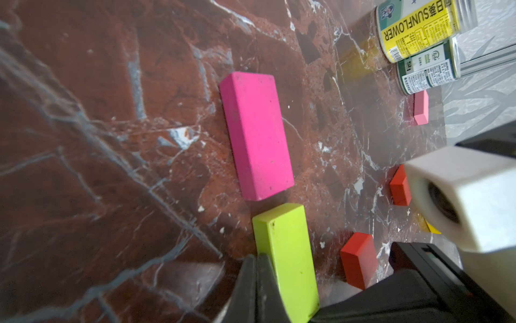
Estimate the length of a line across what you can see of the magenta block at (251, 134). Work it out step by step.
Real size ≈ 3.1 cm
Edge pixels: (230, 139), (283, 128)
Size in pixels = sqrt((283 - 230)^2 + (139 - 128)^2) = 54 px
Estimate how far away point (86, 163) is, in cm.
6.4
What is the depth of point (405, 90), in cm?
30.2
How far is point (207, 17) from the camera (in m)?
0.10
